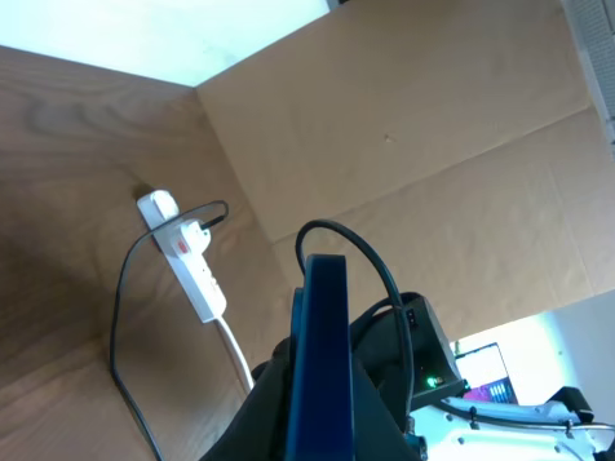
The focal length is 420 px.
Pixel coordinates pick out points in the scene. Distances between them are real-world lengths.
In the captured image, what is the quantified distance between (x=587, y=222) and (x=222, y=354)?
794mm

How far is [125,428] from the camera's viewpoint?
42.6cm

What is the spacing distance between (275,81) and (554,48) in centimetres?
57.2

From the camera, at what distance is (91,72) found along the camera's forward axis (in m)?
0.62

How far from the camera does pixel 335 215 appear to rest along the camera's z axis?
98.7cm

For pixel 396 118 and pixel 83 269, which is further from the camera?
pixel 396 118

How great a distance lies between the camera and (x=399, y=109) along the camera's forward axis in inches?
35.21

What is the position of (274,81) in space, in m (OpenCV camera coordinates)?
(-0.072, -0.331, 0.936)

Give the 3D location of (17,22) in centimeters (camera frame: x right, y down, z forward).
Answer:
(-30.8, -22.1, 45.0)

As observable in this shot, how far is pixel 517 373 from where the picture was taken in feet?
11.68

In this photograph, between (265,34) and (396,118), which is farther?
(396,118)

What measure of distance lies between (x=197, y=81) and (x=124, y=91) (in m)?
0.29

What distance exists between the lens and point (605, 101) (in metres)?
2.99

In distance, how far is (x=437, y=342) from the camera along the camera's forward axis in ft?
0.82

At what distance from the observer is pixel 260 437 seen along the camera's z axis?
6.1 centimetres

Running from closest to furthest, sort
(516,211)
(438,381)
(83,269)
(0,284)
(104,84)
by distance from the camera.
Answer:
(438,381) < (0,284) < (83,269) < (104,84) < (516,211)

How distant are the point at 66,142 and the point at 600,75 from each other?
3560 mm

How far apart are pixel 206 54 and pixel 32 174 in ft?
1.55

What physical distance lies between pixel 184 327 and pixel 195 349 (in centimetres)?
3.5

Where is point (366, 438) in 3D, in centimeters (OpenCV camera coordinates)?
(0.9, 3.0, 6.0)

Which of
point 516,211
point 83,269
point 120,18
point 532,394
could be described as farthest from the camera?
point 532,394

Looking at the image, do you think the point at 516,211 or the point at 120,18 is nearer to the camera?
the point at 120,18

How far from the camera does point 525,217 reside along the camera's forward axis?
35.54 inches
